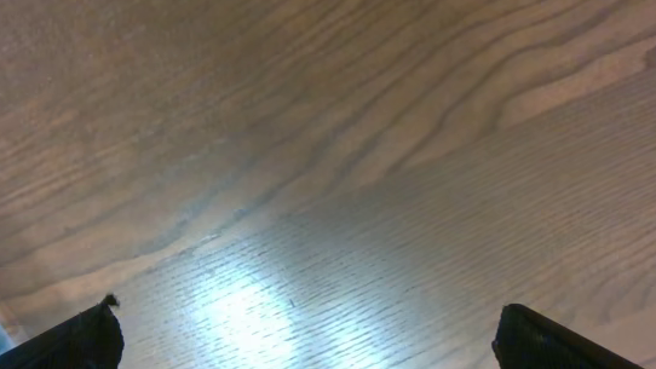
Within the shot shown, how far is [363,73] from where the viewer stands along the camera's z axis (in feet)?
0.823

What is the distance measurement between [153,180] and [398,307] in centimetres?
19.8

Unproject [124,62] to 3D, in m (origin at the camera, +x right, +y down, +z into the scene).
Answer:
(-0.125, -0.075, 0.235)

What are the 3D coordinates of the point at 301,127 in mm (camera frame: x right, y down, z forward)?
(-17, -37, 255)

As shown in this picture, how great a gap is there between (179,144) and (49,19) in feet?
0.341

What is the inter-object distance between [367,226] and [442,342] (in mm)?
116

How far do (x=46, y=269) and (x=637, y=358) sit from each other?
46.0 cm

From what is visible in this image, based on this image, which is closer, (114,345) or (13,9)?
(114,345)

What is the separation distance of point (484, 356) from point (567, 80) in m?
0.212

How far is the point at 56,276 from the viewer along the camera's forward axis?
0.263 m

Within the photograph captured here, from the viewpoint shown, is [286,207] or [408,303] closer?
[286,207]

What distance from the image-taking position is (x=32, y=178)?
24.5 cm

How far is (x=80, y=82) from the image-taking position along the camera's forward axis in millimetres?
235

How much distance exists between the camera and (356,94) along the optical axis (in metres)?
0.254

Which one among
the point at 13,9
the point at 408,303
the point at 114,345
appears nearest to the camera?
the point at 114,345

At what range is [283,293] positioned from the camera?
11.13 inches

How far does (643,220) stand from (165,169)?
341 mm

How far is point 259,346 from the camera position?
0.291 meters

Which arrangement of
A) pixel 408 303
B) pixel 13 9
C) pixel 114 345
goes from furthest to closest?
1. pixel 408 303
2. pixel 13 9
3. pixel 114 345

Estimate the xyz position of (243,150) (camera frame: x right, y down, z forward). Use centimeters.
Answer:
(-5.5, -2.2, 25.5)

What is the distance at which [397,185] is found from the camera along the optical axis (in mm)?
271

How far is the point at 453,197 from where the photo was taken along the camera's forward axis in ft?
0.910

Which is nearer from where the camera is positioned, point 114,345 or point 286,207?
point 114,345
